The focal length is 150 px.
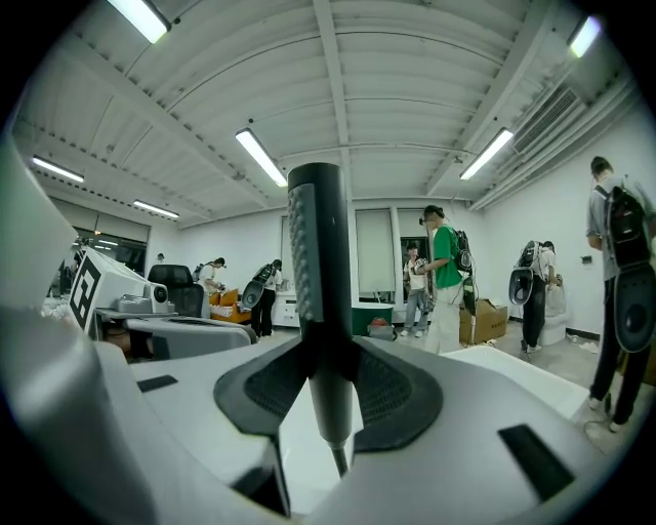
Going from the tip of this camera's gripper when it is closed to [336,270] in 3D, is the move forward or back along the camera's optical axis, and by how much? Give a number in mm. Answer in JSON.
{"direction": "back", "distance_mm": 26}

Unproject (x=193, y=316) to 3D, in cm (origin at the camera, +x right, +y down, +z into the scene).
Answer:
(-107.6, 43.9, 93.8)

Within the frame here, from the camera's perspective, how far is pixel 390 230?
333.6 centimetres

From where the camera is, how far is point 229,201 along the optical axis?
10.856ft

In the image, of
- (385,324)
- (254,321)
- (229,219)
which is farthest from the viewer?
(229,219)

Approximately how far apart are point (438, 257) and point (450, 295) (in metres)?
0.393

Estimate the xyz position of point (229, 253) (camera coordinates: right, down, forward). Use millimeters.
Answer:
(-2733, -176, 3734)

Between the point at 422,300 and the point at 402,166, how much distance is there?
7.890 feet

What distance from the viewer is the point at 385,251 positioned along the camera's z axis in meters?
3.309

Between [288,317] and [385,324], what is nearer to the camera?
[385,324]

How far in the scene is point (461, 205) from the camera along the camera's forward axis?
9.839ft

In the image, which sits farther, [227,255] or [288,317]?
[227,255]

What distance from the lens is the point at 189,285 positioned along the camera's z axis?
96.7 cm

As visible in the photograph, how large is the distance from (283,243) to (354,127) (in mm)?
2789

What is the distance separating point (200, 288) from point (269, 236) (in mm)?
2749

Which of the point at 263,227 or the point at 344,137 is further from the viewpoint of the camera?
the point at 263,227

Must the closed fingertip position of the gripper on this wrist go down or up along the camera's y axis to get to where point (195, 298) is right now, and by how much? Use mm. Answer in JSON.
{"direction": "down", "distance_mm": 256}

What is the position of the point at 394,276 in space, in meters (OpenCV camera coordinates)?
(1.387, 0.351, 3.241)

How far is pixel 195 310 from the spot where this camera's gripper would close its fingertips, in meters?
1.411

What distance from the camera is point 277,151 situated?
199.5 cm

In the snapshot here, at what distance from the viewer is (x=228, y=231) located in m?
3.803

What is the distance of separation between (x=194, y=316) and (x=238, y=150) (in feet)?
7.516

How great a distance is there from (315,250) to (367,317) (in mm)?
2659

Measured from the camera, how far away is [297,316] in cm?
279.4

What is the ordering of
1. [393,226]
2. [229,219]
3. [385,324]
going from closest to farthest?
[385,324] → [393,226] → [229,219]

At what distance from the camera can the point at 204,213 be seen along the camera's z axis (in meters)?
3.518

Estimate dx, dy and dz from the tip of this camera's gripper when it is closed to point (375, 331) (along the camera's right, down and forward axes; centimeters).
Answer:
(60.0, 89.0, 179.1)
